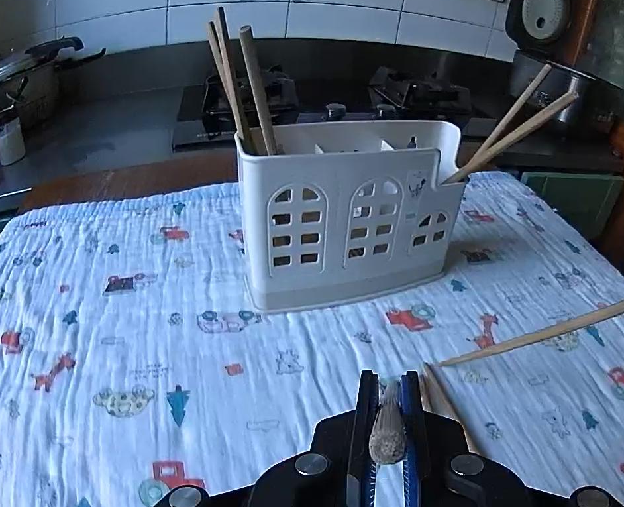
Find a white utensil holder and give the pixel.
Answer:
(350, 210)

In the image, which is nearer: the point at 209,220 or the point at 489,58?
the point at 209,220

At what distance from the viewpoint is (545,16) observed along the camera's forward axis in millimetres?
939

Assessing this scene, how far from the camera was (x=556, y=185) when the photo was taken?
819 mm

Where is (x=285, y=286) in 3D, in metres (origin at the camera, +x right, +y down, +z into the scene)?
(-0.022, 0.027, 0.340)

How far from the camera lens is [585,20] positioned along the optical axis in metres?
0.932

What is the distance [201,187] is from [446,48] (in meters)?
0.994

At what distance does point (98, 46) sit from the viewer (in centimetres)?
90.5

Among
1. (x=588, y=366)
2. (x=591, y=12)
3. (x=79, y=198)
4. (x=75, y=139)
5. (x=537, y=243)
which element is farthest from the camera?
(x=591, y=12)

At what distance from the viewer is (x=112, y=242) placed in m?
0.431

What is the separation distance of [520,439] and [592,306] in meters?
0.205

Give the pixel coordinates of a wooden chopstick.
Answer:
[387,428]

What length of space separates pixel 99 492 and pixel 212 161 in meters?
0.485

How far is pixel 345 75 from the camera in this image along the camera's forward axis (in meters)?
1.112

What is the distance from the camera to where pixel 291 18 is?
1.003 meters

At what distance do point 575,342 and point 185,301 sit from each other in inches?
14.40

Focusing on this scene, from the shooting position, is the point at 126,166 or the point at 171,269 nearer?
the point at 171,269

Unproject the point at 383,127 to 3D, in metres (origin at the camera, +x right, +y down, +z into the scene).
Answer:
(0.060, -0.112, 0.345)

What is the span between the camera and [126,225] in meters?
0.458
